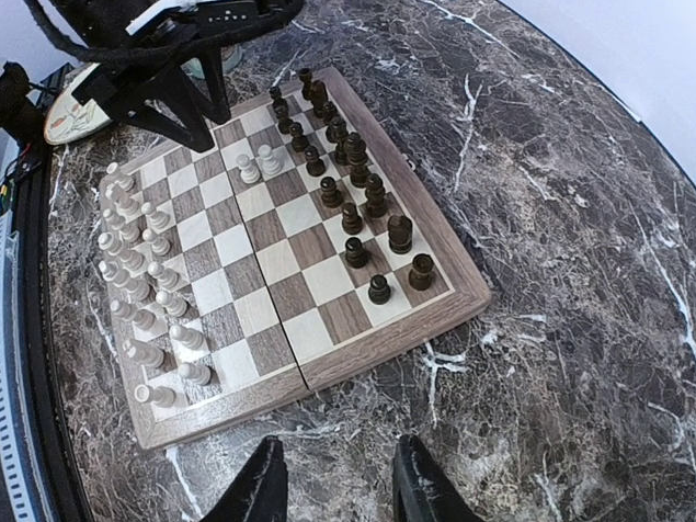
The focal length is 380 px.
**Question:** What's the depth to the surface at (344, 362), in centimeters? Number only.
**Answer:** 24.6

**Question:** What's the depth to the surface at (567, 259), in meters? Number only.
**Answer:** 0.286

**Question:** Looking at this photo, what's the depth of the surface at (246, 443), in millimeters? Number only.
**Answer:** 253

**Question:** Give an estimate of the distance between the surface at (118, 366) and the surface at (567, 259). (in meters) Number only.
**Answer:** 0.404

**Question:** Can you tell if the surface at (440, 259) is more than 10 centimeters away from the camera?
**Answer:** yes

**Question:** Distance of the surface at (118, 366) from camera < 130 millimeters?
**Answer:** no

